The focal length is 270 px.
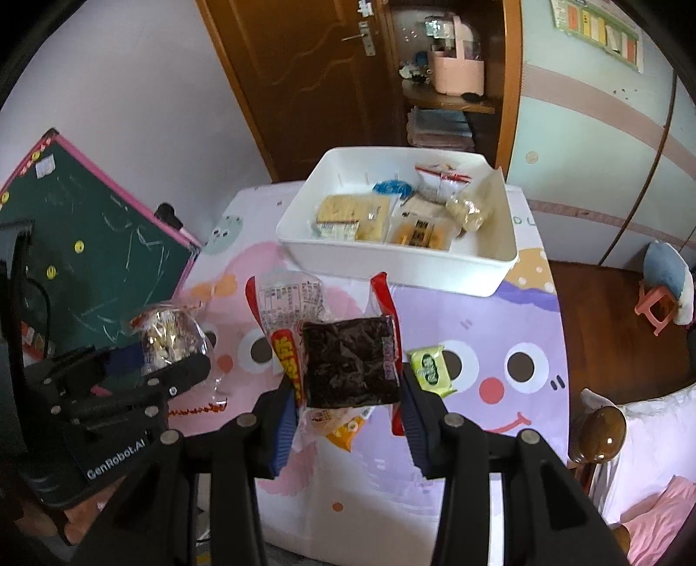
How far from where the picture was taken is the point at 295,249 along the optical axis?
35.6 centimetres

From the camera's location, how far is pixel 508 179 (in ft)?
2.508

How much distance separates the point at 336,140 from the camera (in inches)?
52.25

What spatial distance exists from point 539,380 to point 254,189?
68.7 centimetres

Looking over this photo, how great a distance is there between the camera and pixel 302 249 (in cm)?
35.2

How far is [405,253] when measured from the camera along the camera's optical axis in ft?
0.974

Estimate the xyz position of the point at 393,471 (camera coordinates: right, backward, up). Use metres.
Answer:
(0.049, -0.249, -0.191)

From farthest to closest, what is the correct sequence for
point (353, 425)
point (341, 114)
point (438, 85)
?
point (341, 114) > point (438, 85) > point (353, 425)

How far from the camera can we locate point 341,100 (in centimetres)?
109.7

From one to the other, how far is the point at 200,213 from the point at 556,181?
5.036 feet

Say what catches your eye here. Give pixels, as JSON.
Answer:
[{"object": "pink stool", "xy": [657, 305]}, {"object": "orange packet", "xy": [346, 431]}]

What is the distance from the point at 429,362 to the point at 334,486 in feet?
0.598

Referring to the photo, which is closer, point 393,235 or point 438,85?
point 393,235

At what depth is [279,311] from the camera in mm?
112

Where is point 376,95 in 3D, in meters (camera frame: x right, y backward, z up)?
(0.139, -1.043, 1.025)

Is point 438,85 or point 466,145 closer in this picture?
point 438,85

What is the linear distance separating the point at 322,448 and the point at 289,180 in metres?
1.732

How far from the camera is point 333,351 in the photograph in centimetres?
10.9
